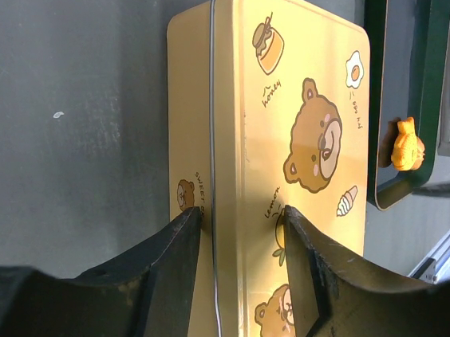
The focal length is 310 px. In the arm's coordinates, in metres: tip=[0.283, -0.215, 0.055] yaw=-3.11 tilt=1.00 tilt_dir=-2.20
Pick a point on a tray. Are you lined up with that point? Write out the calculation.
Tray: pixel (407, 19)
Spot straight below the gripper: (240, 215)
Gap right in the image ≈ 0.283 m
Gap up in the image ≈ 0.161 m
Image right, in the arm's axes = (cos(yaw), sin(yaw)) = (cos(-3.11), sin(-3.11)) = (-1.000, -0.032)
Image up, in the arm's axes = (-sin(yaw), cos(yaw)) = (0.032, -1.000)
Move = gap right * image right + gap up * image up = 0.283 * (-1.000, -0.032) + 0.161 * (0.032, -1.000) = (-0.278, -0.170) m
Goal = tip + move = (0.283, -0.215) + (-0.278, -0.170) = (0.005, -0.385) m
Length of the move = sqrt((-0.278)^2 + (-0.170)^2) = 0.326 m
Lined up (within 0.02 m)? 0.326 >= 0.02, so no
